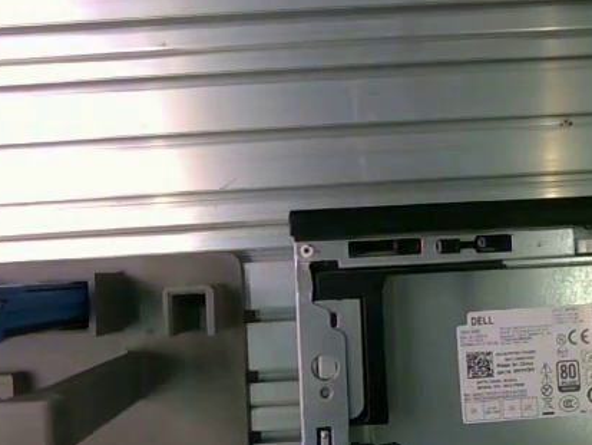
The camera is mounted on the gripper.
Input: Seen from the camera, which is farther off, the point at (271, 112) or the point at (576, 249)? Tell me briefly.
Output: The point at (271, 112), it's more distant.
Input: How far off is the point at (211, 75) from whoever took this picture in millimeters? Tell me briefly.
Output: 387 mm or so.
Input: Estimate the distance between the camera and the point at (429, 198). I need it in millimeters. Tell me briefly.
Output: 371 mm, roughly.
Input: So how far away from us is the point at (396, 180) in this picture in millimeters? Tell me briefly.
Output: I'd say 373 mm.
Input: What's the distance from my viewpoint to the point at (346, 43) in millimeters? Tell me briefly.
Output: Estimated at 382 mm.
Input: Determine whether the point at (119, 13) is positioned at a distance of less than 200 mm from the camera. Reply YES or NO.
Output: NO.
